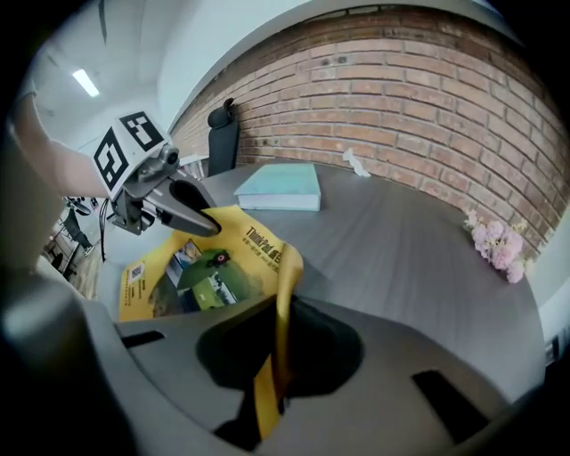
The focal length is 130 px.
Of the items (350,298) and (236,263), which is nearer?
(350,298)

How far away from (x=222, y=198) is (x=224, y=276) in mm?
251

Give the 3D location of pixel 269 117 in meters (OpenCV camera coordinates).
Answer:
(-0.090, -0.620, 0.617)

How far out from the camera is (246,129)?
2.543ft

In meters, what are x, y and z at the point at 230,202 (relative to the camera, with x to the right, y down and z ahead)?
(-0.135, -0.064, 0.312)

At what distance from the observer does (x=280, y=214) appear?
25.4 centimetres

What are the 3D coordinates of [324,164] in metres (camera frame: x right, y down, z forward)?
(0.179, -0.297, 0.571)

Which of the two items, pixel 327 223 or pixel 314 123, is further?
pixel 314 123

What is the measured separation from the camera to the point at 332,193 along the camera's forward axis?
12.71 inches

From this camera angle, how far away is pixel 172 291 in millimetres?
132

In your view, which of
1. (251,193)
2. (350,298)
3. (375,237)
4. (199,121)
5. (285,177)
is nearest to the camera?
(350,298)

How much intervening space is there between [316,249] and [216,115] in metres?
1.077

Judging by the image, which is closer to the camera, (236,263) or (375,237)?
(236,263)

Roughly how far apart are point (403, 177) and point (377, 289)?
481mm

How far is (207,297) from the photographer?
0.425 feet

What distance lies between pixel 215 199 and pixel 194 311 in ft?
0.952

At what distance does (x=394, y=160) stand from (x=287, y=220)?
470 millimetres

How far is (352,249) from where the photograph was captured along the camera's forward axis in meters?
0.179

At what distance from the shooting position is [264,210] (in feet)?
0.876

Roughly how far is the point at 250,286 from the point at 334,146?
0.599 meters

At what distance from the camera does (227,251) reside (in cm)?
18.2

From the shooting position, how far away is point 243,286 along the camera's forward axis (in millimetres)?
142

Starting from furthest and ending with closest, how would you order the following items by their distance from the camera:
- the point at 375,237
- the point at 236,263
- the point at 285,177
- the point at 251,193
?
the point at 285,177 → the point at 251,193 → the point at 375,237 → the point at 236,263
